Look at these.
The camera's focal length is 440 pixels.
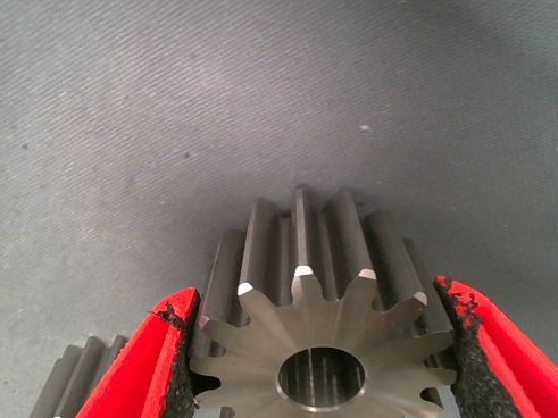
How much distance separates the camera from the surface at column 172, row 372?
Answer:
70 mm
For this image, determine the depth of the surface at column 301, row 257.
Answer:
74 mm
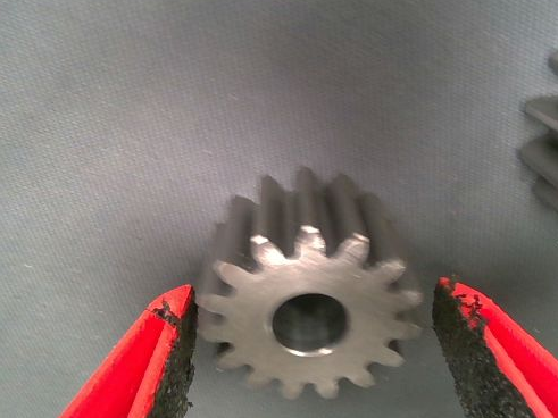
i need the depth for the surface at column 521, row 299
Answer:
113 mm
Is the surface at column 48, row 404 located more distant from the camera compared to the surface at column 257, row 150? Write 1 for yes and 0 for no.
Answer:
1
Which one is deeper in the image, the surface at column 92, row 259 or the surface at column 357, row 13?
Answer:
The surface at column 92, row 259
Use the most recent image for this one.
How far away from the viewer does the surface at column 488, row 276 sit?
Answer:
109 mm
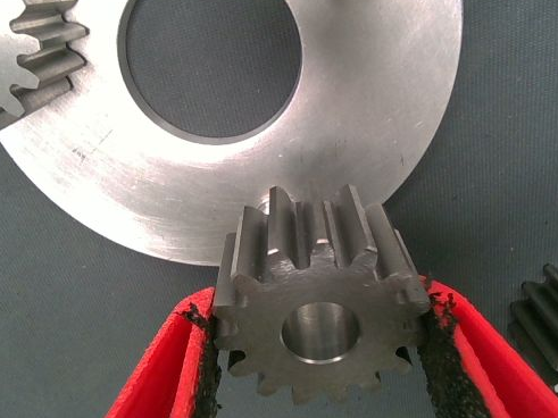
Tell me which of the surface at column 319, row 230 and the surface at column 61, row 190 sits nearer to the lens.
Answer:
The surface at column 319, row 230
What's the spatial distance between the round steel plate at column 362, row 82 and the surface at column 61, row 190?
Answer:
98 mm
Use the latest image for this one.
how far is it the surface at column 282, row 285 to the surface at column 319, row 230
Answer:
12 mm
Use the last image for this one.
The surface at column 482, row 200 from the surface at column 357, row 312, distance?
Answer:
87 mm
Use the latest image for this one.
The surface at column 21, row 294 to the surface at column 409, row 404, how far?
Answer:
164 mm
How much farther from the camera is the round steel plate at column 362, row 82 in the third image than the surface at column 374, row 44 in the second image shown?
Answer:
40 mm
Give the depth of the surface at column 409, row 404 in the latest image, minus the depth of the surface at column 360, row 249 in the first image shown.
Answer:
117 mm
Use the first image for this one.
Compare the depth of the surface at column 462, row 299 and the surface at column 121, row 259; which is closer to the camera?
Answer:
The surface at column 462, row 299
